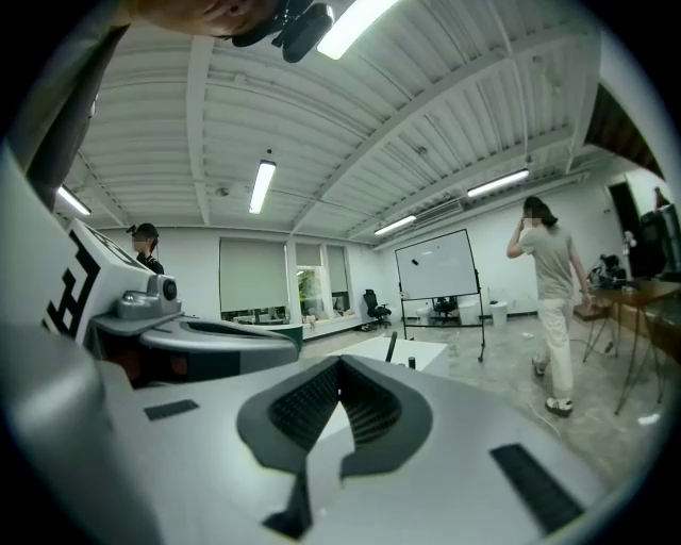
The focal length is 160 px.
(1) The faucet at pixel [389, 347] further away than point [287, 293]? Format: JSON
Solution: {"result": false}
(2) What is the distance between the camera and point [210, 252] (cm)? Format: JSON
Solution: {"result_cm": 285.5}
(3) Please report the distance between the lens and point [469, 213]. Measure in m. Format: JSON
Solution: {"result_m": 2.961}
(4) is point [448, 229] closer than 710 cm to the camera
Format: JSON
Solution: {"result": true}
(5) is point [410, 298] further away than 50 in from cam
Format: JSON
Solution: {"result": true}
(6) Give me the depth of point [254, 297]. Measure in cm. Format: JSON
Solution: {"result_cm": 335.6}
